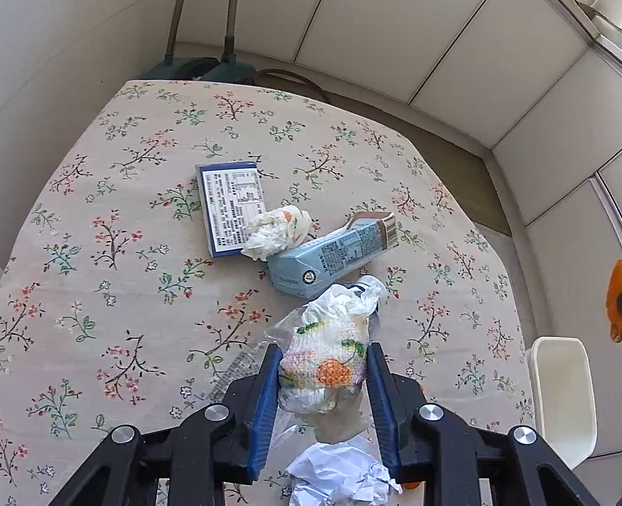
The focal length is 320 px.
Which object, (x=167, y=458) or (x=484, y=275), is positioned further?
(x=484, y=275)

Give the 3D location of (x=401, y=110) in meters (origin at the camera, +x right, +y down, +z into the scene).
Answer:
(0.312, -0.505, 1.001)

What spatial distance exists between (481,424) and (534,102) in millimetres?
1119

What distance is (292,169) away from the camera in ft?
1.13

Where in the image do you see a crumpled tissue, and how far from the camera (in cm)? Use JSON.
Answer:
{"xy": [277, 231], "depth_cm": 24.7}

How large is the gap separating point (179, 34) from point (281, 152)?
77.3 centimetres

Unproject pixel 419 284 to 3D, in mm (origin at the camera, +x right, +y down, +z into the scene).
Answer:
(122, 34, 338)

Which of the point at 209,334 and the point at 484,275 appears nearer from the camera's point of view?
the point at 209,334

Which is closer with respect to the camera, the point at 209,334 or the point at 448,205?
the point at 209,334

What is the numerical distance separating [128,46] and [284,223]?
25.46 inches

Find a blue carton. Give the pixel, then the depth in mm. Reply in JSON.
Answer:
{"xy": [331, 257], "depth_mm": 251}

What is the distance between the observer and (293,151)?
0.36 meters

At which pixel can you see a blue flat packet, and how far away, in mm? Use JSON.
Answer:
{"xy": [229, 205], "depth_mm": 278}

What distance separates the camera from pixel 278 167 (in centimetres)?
34.0

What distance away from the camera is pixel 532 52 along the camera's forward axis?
676 millimetres

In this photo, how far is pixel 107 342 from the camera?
20.5 centimetres

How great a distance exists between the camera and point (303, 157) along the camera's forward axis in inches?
14.20

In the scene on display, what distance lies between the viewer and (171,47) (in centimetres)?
62.4

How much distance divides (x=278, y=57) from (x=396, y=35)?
14.17 inches

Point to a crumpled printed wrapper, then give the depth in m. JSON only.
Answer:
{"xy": [326, 356], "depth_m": 0.106}

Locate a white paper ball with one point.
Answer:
[339, 485]

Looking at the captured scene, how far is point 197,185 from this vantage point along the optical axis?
297 millimetres

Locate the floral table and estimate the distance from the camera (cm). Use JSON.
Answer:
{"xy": [96, 260], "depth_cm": 23.1}
